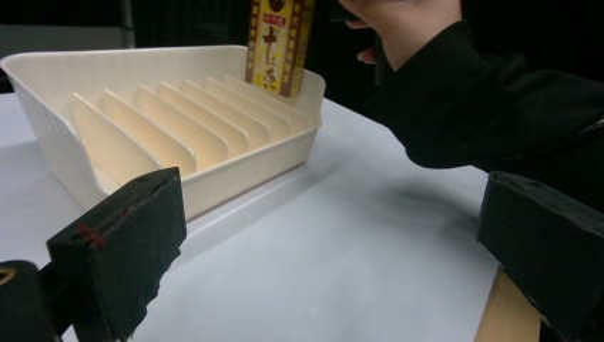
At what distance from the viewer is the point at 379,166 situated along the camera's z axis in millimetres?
387

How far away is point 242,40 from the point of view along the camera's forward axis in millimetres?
1435

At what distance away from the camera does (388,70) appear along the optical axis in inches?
10.37

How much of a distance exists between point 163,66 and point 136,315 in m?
0.288

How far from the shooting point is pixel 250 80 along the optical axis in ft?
1.128

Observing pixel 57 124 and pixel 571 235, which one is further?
pixel 57 124

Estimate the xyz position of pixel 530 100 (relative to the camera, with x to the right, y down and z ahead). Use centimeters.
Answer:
(16.7, -5.2, 22.5)

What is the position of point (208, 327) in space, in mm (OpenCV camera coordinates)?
(-55, 91, 179)

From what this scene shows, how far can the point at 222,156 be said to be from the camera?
241 millimetres

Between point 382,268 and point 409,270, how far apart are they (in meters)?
0.023

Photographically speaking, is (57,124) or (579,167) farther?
(579,167)

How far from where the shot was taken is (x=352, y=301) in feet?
0.701

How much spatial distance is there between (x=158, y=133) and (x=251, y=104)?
10.2 centimetres

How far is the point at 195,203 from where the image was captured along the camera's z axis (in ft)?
0.760

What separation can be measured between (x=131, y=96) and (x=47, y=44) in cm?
156.6

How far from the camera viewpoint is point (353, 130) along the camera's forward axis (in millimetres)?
461

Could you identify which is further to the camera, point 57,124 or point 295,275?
point 295,275
